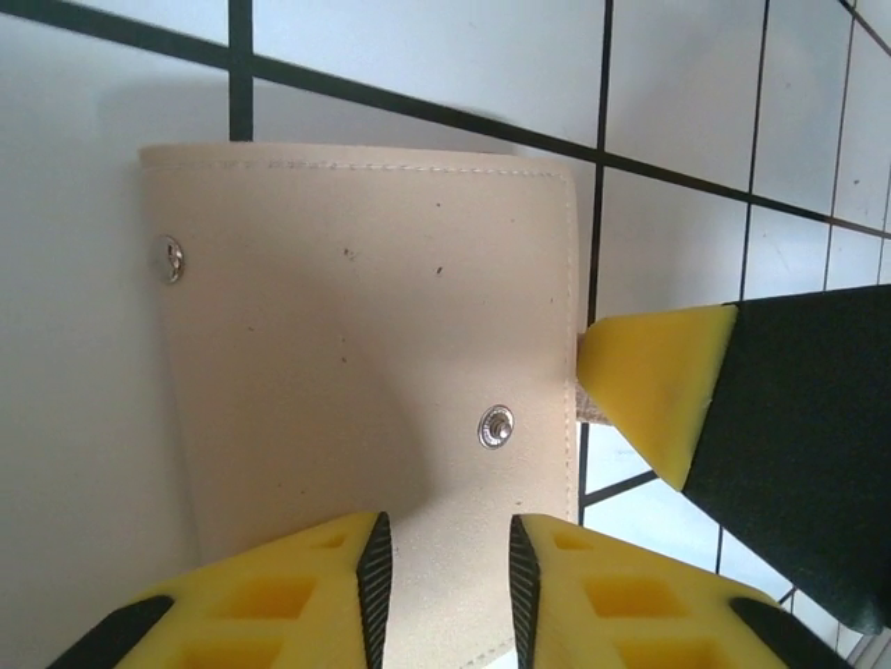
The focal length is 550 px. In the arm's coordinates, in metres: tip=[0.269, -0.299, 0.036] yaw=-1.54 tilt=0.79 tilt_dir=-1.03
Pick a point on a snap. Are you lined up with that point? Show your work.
Snap: at (496, 427)
Spot straight below the gripper: (402, 512)
Gap right in the picture ≈ 0.023 m
Gap up in the picture ≈ 0.012 m
Picture right, in the arm's axes = (cos(yaw), sin(yaw)) = (cos(-1.54), sin(-1.54)) = (0.031, -1.000)
Picture up, in the arm's axes = (-sin(yaw), cos(yaw)) = (1.000, 0.031)
Move = gap right × picture right + gap up × picture up = 0.023 × (0.031, -1.000) + 0.012 × (1.000, 0.031) = (0.013, -0.023) m
Target = tip + move = (0.269, -0.299) + (0.013, -0.023) = (0.282, -0.322) m
Distance to move = √(0.013² + (-0.023)²) = 0.026 m
Lined up (within 0.02 m)? 0.026 ≥ 0.02, so no
